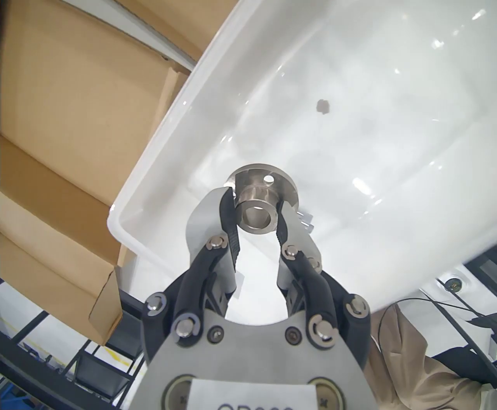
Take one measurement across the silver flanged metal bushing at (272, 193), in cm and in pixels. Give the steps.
Physical size: about 4.6 cm
Opposite edges: (235, 205), (296, 186)
Size in the image = sqrt((296 - 235)^2 + (205 - 186)^2) = 64 px
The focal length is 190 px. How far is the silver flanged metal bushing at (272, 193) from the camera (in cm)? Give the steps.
Depth = focal length * physical size / size in the image = 190 * 4.6 / 64 = 13.7 cm
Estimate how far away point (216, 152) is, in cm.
20.0
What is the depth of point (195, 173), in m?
0.214
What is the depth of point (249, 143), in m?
0.190
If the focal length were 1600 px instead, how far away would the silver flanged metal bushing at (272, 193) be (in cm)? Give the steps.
Depth = focal length * physical size / size in the image = 1600 * 4.6 / 64 = 115.0 cm
